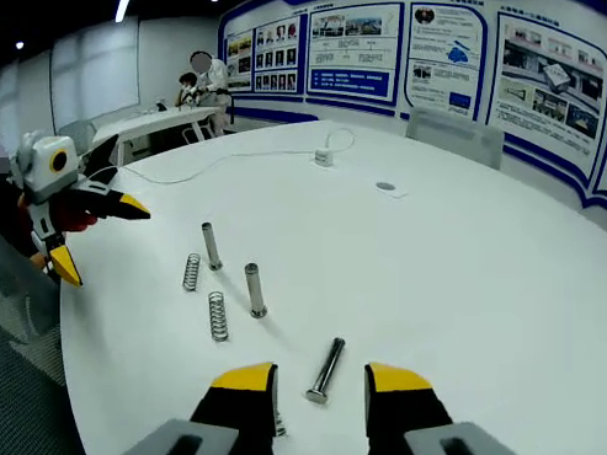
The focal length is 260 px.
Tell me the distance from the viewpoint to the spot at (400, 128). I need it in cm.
214.2 centimeters

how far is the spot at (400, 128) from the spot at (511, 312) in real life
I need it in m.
2.261 meters

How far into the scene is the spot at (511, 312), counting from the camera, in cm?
22.3 centimeters

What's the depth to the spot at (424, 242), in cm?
34.6 centimeters

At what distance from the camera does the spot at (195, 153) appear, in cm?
73.4 centimeters

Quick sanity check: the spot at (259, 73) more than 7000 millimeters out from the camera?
No

